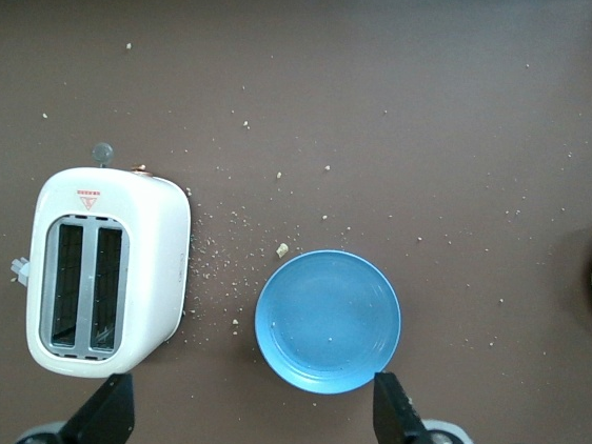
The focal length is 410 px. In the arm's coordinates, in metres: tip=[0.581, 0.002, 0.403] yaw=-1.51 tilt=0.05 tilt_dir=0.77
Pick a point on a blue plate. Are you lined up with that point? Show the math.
Blue plate: at (327, 309)
Where the gripper would land: (283, 257)
Error right in the picture ≈ 0.060 m
Error up in the picture ≈ -0.073 m
Picture right, in the arm's axes = (cos(yaw), sin(yaw)) = (cos(-1.51), sin(-1.51)) = (0.061, -0.998)
Picture up, in the arm's axes = (-sin(yaw), cos(yaw)) = (0.998, 0.061)
Move = error right × picture right + error up × picture up = 0.060 × (0.061, -0.998) + (-0.073) × (0.998, 0.061) = (-0.069, -0.064) m
New position = tip + move = (0.581, 0.002) + (-0.069, -0.064) = (0.512, -0.062) m
Distance to move = √((-0.069)² + (-0.064)²) = 0.094 m
Lined up (within 0.02 m)? 0.094 ≥ 0.02, so no
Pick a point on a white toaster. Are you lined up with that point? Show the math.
White toaster: at (106, 264)
Where the gripper would land: (283, 257)
Error right in the picture ≈ -0.186 m
Error up in the picture ≈ 0.012 m
Picture right, in the arm's axes = (cos(yaw), sin(yaw)) = (cos(-1.51), sin(-1.51)) = (0.061, -0.998)
Picture up, in the arm's axes = (-sin(yaw), cos(yaw)) = (0.998, 0.061)
Move = error right × picture right + error up × picture up = -0.186 × (0.061, -0.998) + 0.012 × (0.998, 0.061) = (0.001, 0.186) m
New position = tip + move = (0.581, 0.002) + (0.001, 0.186) = (0.582, 0.188) m
Distance to move = √(0.001² + 0.186²) = 0.186 m
Lined up (within 0.02 m)? 0.186 ≥ 0.02, so no
